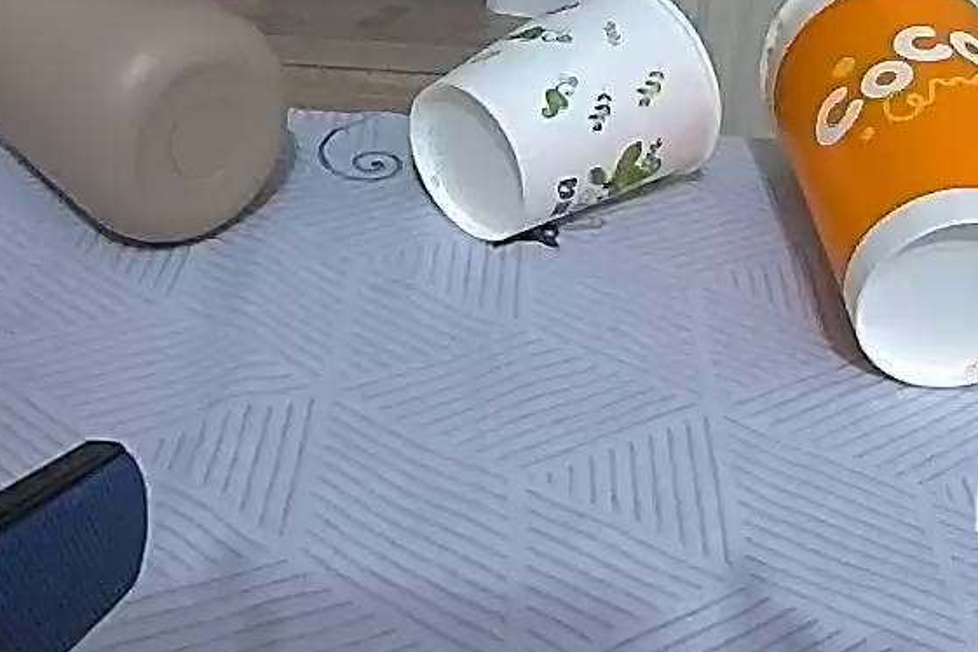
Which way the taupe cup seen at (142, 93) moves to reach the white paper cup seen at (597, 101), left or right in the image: right.
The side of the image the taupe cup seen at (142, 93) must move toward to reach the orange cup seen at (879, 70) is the right.
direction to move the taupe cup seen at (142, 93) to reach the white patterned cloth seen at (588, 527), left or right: right
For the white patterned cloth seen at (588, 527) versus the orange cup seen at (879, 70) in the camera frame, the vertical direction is down.
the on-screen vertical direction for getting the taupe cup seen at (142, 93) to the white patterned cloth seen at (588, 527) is down
